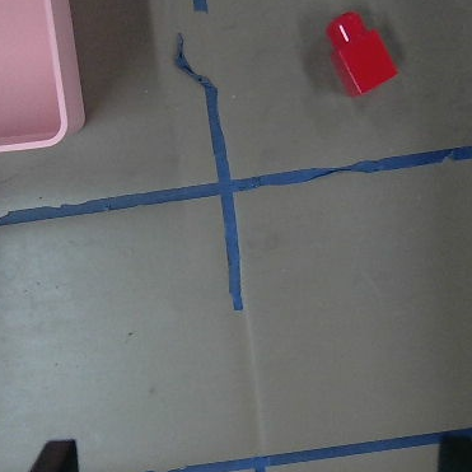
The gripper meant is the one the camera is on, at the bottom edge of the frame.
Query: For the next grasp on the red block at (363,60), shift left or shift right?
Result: right
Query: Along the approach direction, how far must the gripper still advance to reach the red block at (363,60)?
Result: 28.4 centimetres
